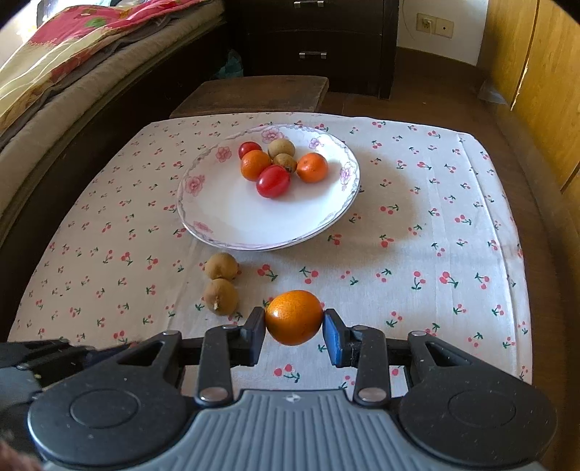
[request] How long would a straight line from the dark drawer cabinet at 312,40 to the wooden stool at 254,94 be? (in inches)
[reply] About 20.2 inches.
[request] Which of these is closer to the viewer: the dark drawer cabinet at 312,40 or the point at 351,386?
[reply] The point at 351,386.
[request] From the camera's point of view, is the white flowered plate at 232,214 more than 20 inches away?
[reply] No.
[request] Quick sanity check: the wooden stool at 254,94 more than 9.6 inches out from the camera?
[reply] Yes.
[request] Can you tell how far the point at 190,146 is from the camera? (in inches)
[reply] About 14.3 inches.
[request] Compute the depth of the point at 107,269 in camera coordinates. (in inches)
[reply] About 9.9 inches.
[request] depth from camera for the point at 426,435
(in inches)
[reply] About 1.6 inches.
